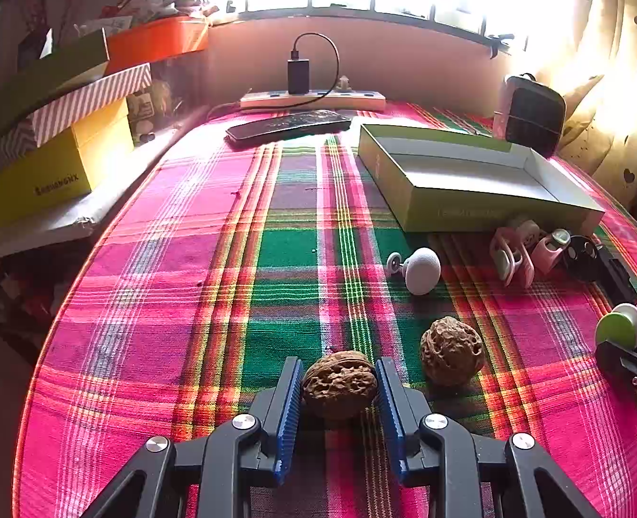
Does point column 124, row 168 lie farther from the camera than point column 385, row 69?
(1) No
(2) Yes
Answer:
(1)
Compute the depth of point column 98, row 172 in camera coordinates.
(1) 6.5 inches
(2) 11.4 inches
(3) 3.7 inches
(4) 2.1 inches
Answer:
(2)
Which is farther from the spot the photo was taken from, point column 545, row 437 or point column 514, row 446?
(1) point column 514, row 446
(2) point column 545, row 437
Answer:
(2)
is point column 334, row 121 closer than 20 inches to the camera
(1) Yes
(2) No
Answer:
(1)
